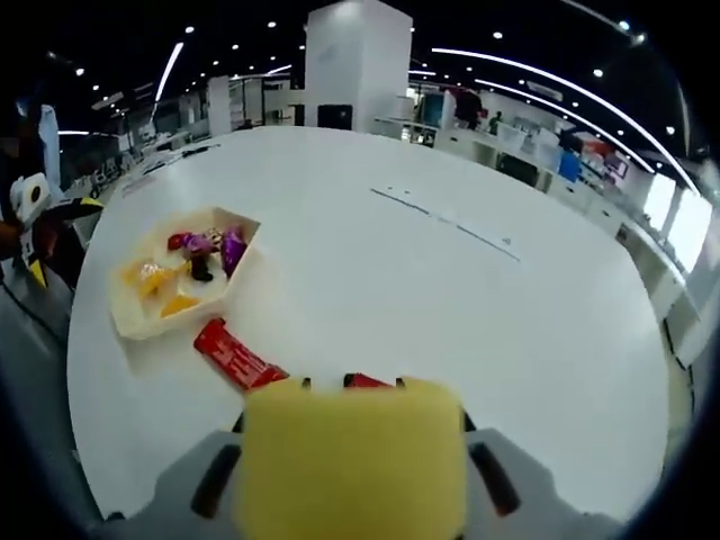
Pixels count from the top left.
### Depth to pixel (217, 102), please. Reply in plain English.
It's roughly 3.82 m from the lens.

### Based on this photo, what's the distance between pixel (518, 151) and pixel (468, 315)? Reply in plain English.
My estimate is 2.18 m.

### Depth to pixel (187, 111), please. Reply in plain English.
About 3.49 m from the camera.

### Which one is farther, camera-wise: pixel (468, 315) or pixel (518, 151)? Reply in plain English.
That's pixel (518, 151).

